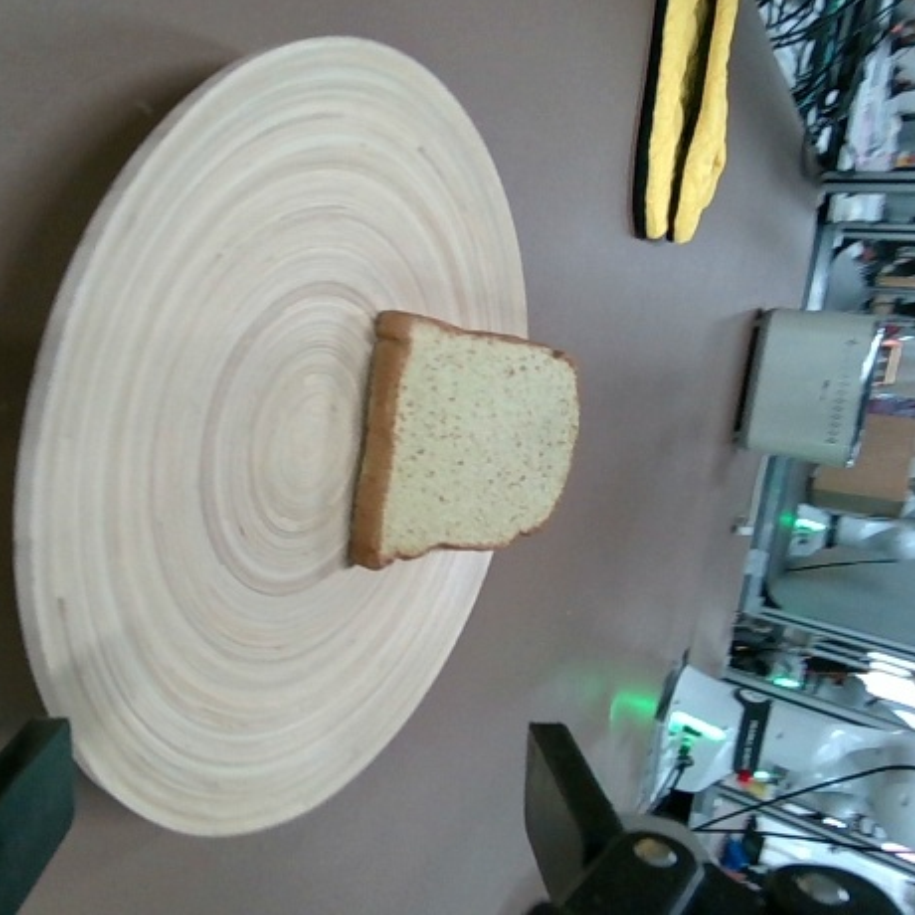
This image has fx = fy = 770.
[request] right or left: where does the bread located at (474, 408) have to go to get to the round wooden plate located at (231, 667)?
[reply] left
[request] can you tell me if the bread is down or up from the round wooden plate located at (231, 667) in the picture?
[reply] up
